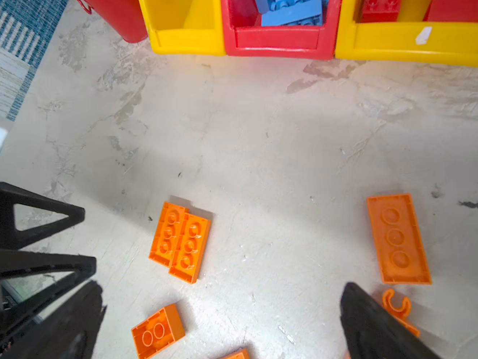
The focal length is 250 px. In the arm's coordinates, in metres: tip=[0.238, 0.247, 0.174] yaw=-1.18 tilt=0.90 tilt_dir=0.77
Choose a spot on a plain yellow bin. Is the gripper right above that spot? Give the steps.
Plain yellow bin: at (473, 44)
Where the gripper would land: (290, 274)
Offset right in the picture ~ 0.159 m
Offset up in the picture ~ 0.156 m
Picture right, in the arm's axes = (cos(yaw), sin(yaw)) = (cos(-1.18), sin(-1.18)) = (0.381, -0.925)
Picture up, in the arm's axes = (-sin(yaw), cos(yaw)) = (0.925, 0.381)
Move = offset right * picture right + offset up * picture up = 0.159 * (0.381, -0.925) + 0.156 * (0.925, 0.381) = (0.205, -0.088) m
Goal = tip + move = (0.238, 0.247) + (0.205, -0.088) = (0.443, 0.159) m
Length of the move = sqrt(0.205**2 + (-0.088)**2) = 0.223 m
Lined up (within 0.02 m)? 0.223 >= 0.02, so no
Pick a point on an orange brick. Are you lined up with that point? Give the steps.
Orange brick: at (158, 331)
Where the gripper would land: (290, 274)
Offset right in the picture ~ -0.135 m
Offset up in the picture ~ -0.054 m
Picture right, in the arm's axes = (cos(yaw), sin(yaw)) = (cos(-1.18), sin(-1.18)) = (0.381, -0.925)
Picture up, in the arm's axes = (-sin(yaw), cos(yaw)) = (0.925, 0.381)
Move = offset right * picture right + offset up * picture up = -0.135 * (0.381, -0.925) + (-0.054) * (0.925, 0.381) = (-0.101, 0.104) m
Goal = tip + move = (0.238, 0.247) + (-0.101, 0.104) = (0.137, 0.351) m
Length of the move = sqrt((-0.101)**2 + 0.104**2) = 0.145 m
Lined up (within 0.02 m)? 0.145 >= 0.02, so no
